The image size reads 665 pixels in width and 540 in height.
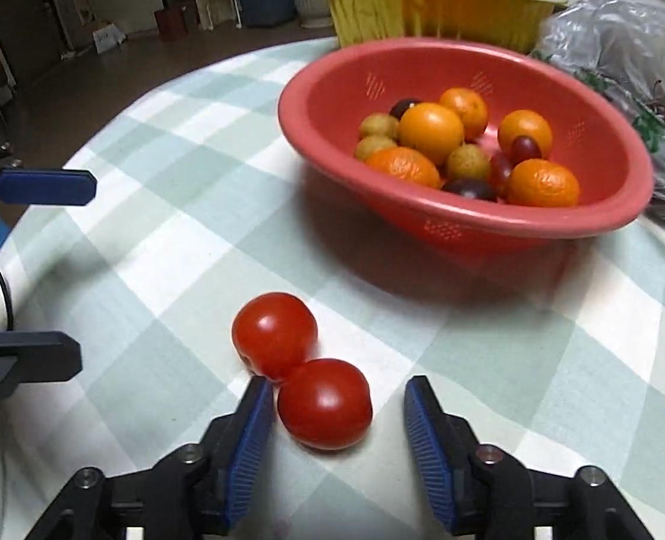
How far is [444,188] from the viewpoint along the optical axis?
165mm

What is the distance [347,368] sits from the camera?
0.12m

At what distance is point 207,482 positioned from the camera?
0.07 m

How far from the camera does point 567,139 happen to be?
18.5cm

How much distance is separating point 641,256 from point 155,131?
1.232ft

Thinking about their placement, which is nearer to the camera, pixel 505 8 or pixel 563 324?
pixel 563 324

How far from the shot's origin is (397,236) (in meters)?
0.18

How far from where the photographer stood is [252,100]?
288 mm

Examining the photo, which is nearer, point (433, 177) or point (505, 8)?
point (433, 177)

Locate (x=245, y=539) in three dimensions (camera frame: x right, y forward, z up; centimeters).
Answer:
(-3.1, 10.0, -9.4)

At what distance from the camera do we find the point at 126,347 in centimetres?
15.1

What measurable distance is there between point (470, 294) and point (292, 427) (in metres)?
0.10

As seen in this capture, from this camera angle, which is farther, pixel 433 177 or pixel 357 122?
pixel 357 122

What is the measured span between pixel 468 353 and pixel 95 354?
0.570 ft

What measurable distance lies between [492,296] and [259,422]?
11.1 cm

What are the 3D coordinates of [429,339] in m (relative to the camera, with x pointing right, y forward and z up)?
(0.040, 0.142, -0.028)

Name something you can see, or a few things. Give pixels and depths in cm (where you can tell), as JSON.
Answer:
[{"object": "red colander bowl", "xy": [467, 226]}, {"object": "gold foil tray", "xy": [432, 6], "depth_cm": 20.4}]

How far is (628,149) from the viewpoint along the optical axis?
0.13 meters
